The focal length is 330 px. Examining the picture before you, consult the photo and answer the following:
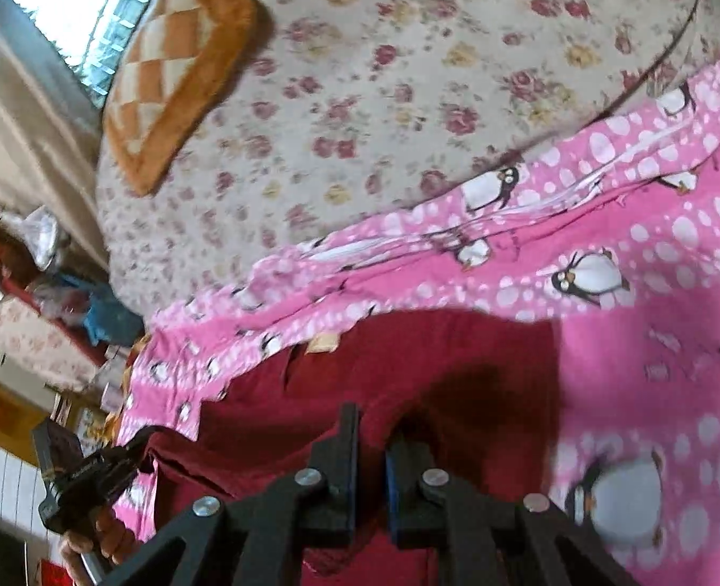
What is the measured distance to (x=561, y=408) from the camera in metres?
0.138

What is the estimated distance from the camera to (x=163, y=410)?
561 millimetres

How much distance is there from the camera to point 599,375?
13.3 centimetres

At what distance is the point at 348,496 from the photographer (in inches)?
2.81

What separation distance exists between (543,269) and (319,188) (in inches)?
8.94

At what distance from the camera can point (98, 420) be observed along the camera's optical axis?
3.824 ft

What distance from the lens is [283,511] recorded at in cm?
6.2

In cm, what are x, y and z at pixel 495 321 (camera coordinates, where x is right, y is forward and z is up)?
(8.6, 19.4, -1.7)

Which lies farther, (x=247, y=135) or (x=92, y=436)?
(x=92, y=436)

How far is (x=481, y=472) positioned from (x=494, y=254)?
16.6cm

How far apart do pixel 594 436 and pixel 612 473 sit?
2.2 cm

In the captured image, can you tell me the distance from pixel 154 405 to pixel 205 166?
0.496m

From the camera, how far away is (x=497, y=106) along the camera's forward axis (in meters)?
0.208

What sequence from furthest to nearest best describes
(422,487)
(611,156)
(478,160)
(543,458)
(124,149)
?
(124,149) > (478,160) > (611,156) > (543,458) > (422,487)

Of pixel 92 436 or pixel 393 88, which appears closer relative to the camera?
pixel 393 88

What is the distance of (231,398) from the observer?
0.374 m

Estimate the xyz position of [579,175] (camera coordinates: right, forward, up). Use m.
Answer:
(0.153, 0.182, 0.088)

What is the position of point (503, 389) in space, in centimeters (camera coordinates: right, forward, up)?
(7.6, 15.5, -4.9)

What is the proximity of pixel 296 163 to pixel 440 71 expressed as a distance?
0.598ft

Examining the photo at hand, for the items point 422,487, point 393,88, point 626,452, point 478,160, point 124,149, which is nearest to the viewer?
point 422,487

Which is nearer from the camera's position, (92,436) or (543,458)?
(543,458)

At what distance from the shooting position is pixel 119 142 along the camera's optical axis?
1.369 ft

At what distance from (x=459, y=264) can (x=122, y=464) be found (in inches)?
16.45
